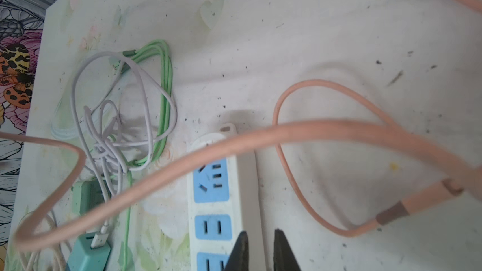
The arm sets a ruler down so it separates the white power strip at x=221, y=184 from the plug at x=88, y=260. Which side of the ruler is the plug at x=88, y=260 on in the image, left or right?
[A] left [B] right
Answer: [A] left
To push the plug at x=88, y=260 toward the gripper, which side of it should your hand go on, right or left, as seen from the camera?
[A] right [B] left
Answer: [B] left
